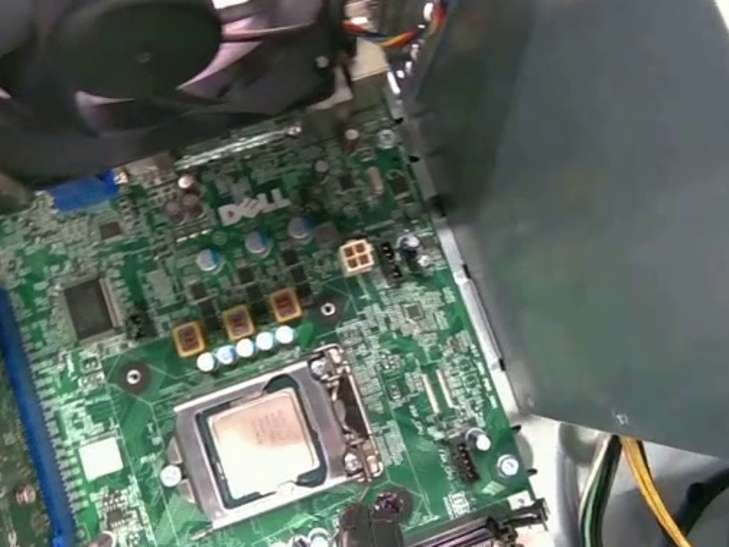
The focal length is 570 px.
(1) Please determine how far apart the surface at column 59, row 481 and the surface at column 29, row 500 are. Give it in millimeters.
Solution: 23 mm.
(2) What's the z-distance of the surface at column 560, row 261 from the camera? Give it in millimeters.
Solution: 157 mm.
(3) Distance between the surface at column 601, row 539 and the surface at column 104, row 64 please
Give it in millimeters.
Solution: 219 mm.
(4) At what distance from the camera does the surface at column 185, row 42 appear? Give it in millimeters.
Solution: 122 mm.
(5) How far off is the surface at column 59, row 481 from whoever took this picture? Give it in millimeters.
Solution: 192 mm.
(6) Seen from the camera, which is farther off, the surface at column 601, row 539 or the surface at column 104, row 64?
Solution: The surface at column 601, row 539.
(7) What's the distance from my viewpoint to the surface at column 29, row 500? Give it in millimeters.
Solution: 170 mm.
